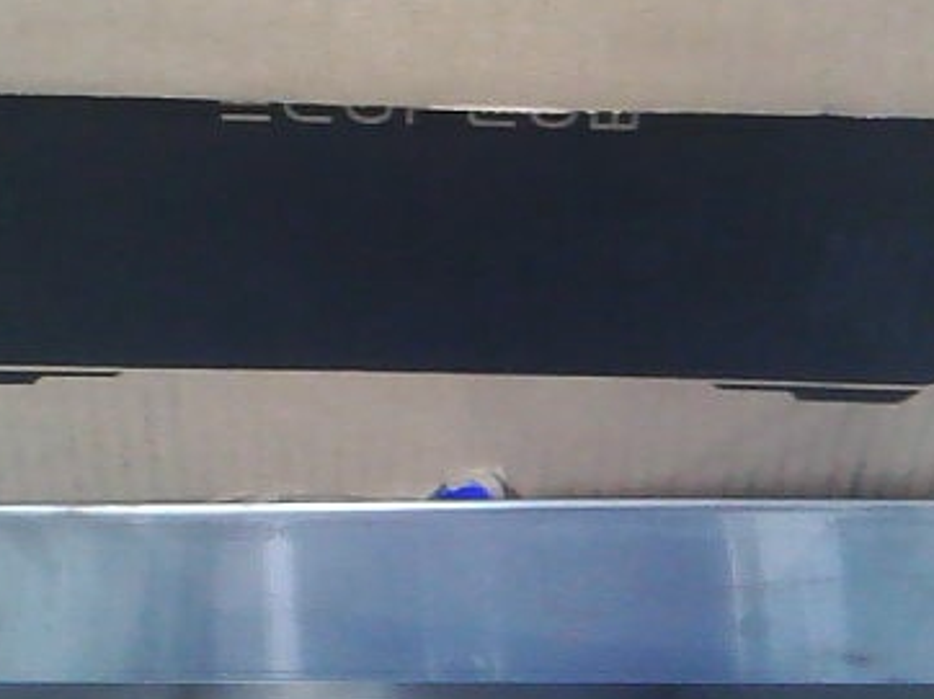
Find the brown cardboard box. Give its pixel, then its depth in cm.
(32, 101), 25.0 cm
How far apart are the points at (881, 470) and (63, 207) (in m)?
0.198
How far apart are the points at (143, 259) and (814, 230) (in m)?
0.142
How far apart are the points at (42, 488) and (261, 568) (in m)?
0.057
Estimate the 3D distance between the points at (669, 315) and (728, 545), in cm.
6.9
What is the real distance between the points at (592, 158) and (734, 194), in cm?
3.1
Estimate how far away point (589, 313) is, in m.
0.278
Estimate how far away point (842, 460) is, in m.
0.302
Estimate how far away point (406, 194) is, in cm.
26.2
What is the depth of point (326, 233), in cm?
26.8
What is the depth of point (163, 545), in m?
0.309
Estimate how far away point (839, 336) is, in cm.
28.3
